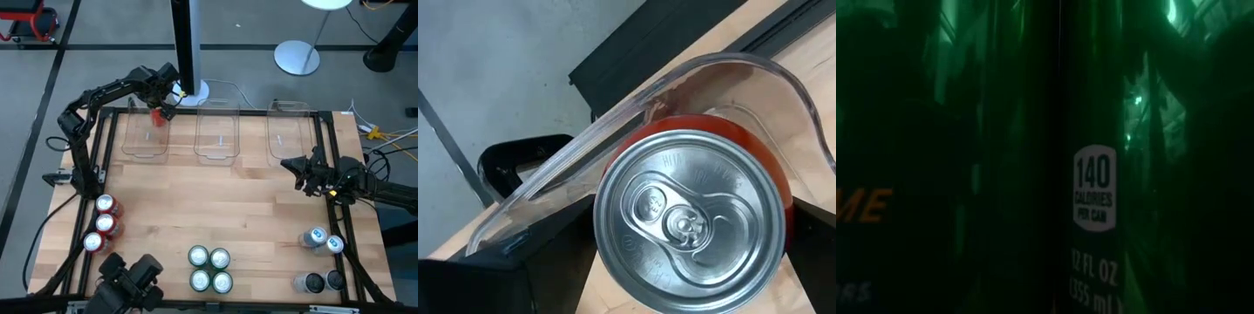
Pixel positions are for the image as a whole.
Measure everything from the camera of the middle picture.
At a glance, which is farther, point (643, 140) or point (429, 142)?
point (429, 142)

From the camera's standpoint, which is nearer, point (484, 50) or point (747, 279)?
point (747, 279)

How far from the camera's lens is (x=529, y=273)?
63 mm

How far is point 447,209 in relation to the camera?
4.518 feet

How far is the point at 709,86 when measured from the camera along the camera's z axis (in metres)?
0.184

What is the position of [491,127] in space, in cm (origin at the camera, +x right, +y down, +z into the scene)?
(-54.1, -11.7, 119.2)

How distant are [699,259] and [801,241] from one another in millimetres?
34

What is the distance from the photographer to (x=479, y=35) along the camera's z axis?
1.128m

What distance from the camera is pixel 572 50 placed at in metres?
0.990

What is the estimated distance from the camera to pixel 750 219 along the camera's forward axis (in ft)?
0.252

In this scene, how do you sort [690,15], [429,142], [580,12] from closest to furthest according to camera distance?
[690,15] < [580,12] < [429,142]

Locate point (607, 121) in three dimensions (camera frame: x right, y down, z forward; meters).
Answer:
(-0.008, -0.015, 0.125)

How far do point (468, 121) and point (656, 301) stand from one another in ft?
4.394

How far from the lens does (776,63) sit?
17.0cm

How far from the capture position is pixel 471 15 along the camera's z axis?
112.3cm

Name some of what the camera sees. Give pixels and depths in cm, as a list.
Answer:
- red soda can (691, 231): 8.1 cm

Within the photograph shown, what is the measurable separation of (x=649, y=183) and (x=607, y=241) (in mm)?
23

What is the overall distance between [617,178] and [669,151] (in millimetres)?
18
